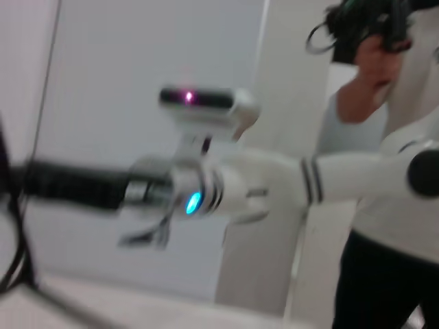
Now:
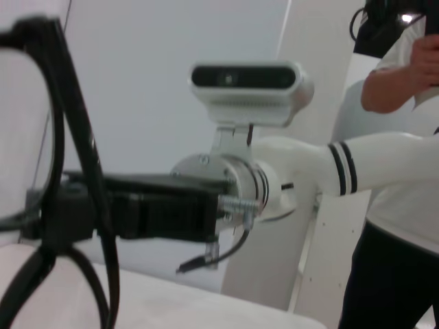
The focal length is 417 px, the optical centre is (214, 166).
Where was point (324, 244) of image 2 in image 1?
[315, 249]
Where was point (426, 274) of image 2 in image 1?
[409, 276]
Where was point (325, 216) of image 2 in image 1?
[315, 221]
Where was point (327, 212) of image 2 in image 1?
[317, 218]
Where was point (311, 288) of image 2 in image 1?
[304, 292]
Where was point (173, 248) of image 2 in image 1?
[166, 261]
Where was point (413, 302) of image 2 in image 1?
[399, 303]
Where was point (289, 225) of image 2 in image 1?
[280, 231]
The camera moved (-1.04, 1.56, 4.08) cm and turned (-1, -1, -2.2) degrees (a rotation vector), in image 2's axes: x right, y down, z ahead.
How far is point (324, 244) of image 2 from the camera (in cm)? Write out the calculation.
Match in image 1: (315, 249)
Lens distortion: small
With the camera's turn undone = (315, 249) rotated by (1, 1, 2.2) degrees = (319, 246)
Shift in x = 319 - 324 = -5 px, too small to triangulate
Estimated depth ≈ 177.1 cm
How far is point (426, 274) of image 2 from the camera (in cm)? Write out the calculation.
Match in image 1: (409, 276)
Lens distortion: small
With the camera's turn undone = (409, 276) rotated by (1, 1, 2.2) degrees = (413, 277)
Shift in x = 413 - 426 = -13 px
Pixels from centre = 413 - 214 = 199 px
Depth = (focal length · move right - pixels from centre · move ahead) / shift = (417 · (-1.04) - 199 · 4.08) / (-13) = (-433.68 - 811.92) / (-13) = -1245.6 / (-13) = 95.8 cm
